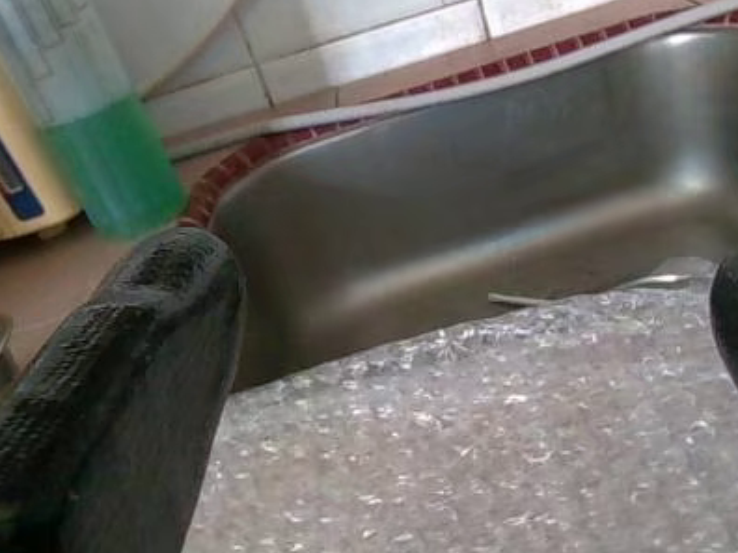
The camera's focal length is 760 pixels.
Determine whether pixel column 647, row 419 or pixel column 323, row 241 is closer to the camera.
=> Pixel column 647, row 419
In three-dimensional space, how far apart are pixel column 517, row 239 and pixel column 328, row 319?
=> Roughly 15.7 centimeters
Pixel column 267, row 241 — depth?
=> Roughly 53.4 centimeters
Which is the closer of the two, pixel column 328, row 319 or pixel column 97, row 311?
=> Pixel column 97, row 311
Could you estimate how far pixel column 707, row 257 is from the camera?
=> Roughly 51.5 centimeters
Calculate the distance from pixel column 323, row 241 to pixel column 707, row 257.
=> Roughly 27.8 centimeters
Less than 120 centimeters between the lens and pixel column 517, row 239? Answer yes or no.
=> Yes
